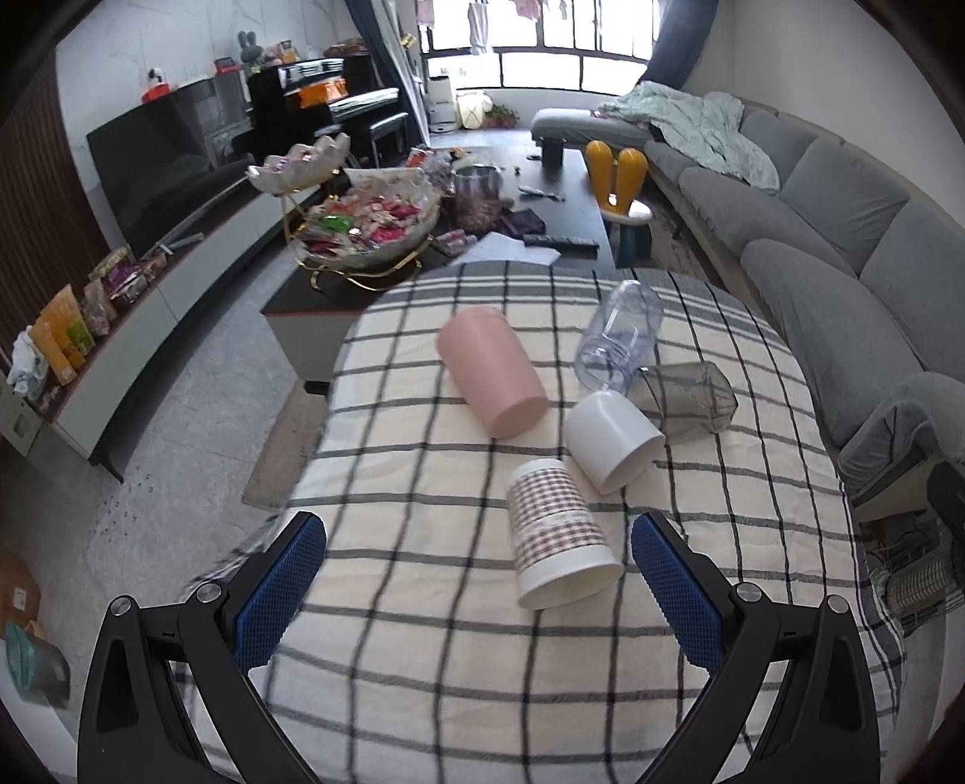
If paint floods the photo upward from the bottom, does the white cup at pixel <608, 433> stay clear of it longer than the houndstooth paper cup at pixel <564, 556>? yes
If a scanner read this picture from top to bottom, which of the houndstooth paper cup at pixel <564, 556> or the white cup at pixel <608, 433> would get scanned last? the houndstooth paper cup
